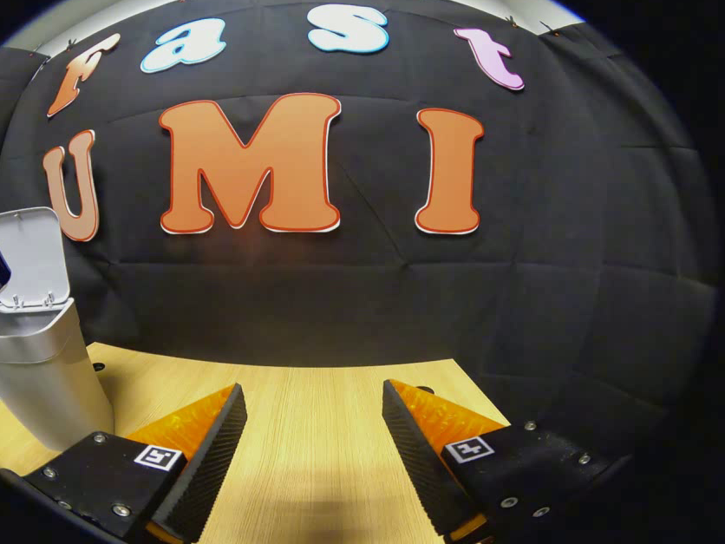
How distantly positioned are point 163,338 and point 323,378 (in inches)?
16.40

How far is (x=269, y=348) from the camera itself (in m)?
0.60

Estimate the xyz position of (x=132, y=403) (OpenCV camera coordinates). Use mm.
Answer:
(-449, 320, 359)

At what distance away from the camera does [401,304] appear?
612mm

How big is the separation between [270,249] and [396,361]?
0.44 m

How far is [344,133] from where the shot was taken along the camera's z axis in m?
0.47

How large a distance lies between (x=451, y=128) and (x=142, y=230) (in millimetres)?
707

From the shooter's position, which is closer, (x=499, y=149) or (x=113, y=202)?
(x=113, y=202)

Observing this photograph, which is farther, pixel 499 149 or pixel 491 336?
pixel 491 336

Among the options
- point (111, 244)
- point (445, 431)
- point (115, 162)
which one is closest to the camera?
point (445, 431)

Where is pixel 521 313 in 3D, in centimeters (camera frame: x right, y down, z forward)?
(46.5, 13.2, 69.6)

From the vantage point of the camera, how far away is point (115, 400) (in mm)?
342

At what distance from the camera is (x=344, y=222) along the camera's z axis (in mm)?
521

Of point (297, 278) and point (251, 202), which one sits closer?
point (251, 202)

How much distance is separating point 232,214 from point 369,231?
26.7 cm

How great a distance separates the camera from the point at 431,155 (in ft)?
1.68

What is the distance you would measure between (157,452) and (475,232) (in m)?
0.65

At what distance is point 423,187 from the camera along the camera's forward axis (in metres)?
0.53

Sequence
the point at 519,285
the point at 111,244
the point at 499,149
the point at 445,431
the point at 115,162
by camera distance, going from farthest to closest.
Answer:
1. the point at 519,285
2. the point at 499,149
3. the point at 111,244
4. the point at 115,162
5. the point at 445,431

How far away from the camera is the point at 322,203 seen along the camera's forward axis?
1.626 ft

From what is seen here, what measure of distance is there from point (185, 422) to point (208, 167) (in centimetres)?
50.1

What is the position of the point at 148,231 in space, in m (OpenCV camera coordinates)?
(-0.436, -0.097, 0.443)

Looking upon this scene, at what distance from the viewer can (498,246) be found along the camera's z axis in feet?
2.01
